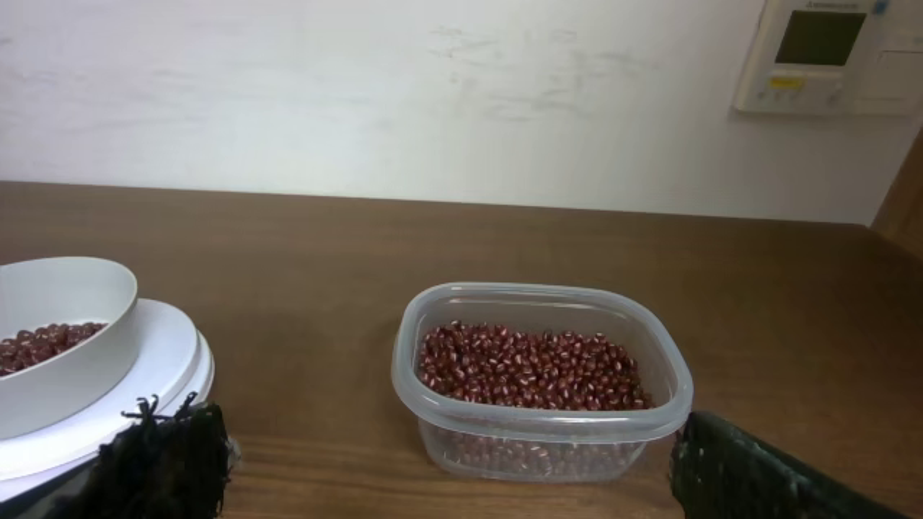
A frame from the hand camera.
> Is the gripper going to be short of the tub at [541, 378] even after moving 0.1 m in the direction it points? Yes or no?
Yes.
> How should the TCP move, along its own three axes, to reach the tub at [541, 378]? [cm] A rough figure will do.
Right 5 cm, down 12 cm and forward 16 cm.
